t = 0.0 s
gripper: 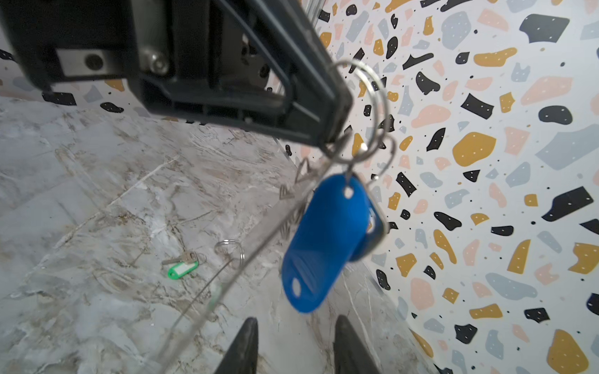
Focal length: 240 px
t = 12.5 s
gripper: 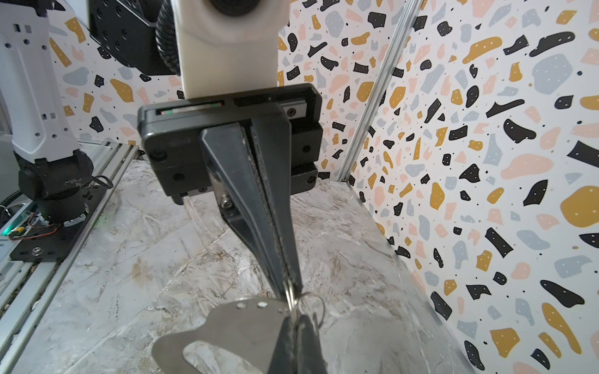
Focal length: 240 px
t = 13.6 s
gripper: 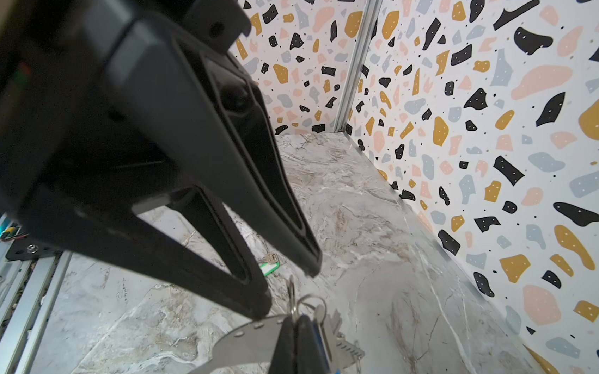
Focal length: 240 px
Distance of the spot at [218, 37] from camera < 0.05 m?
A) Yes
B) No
B
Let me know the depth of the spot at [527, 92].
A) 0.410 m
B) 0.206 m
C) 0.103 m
A
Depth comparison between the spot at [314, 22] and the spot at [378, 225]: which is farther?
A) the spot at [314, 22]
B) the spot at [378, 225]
A
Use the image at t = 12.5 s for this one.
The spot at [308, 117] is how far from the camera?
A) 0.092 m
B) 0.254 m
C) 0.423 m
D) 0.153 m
D
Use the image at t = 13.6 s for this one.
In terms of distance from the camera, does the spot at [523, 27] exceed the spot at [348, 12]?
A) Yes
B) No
B
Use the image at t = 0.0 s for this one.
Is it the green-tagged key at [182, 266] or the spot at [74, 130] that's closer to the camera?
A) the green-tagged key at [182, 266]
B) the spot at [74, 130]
A
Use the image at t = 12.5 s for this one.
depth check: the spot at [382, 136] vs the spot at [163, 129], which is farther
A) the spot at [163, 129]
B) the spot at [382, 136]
B
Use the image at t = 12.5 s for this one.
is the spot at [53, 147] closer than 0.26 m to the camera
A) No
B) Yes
A
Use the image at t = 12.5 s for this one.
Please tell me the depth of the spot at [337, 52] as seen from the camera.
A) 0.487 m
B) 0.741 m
B
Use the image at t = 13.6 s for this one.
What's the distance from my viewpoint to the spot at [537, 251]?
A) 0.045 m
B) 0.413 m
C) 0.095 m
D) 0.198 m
B
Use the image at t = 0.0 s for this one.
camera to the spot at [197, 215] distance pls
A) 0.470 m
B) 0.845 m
A
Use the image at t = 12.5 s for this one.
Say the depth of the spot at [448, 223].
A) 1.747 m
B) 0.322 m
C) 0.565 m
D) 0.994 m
C
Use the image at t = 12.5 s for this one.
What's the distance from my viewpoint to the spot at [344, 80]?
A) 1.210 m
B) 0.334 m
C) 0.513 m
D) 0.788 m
D
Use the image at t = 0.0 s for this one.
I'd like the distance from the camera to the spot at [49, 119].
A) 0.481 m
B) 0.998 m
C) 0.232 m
A
